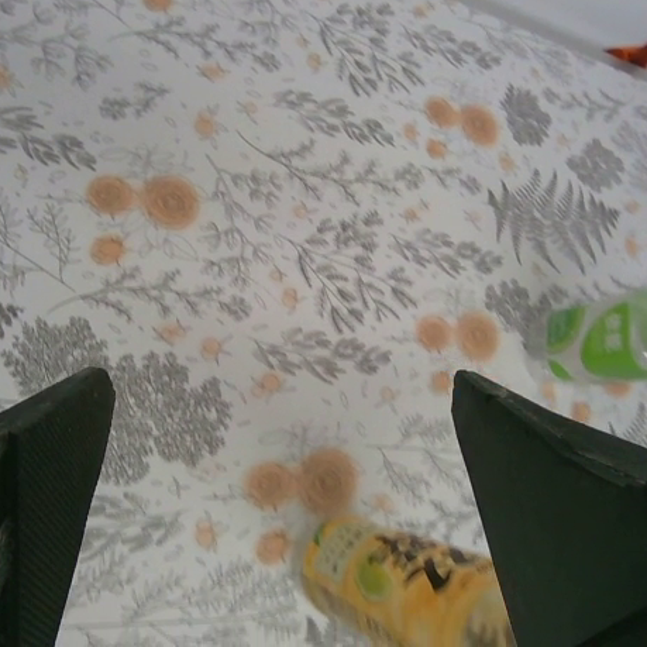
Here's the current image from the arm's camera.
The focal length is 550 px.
- Which way, right or left, should the view swing so the shot moves off the green bottle at [626, 340] and onto the amber bottle at [408, 584]?
= left
- Suppose something hits the amber bottle at [408, 584] on the side opposite the green bottle at [626, 340]. Does the amber bottle at [408, 584] move right or left in the image?
= right
- Ranked by vertical place in the image, with rank 1 nearest the top edge, which of the green bottle at [626, 340] or the amber bottle at [408, 584] has the lower-numbered rank?
= the green bottle
- If each object's y is its pixel distance from the top edge of the image, which is farther from zero, the green bottle at [626, 340] or the amber bottle at [408, 584]?
= the amber bottle
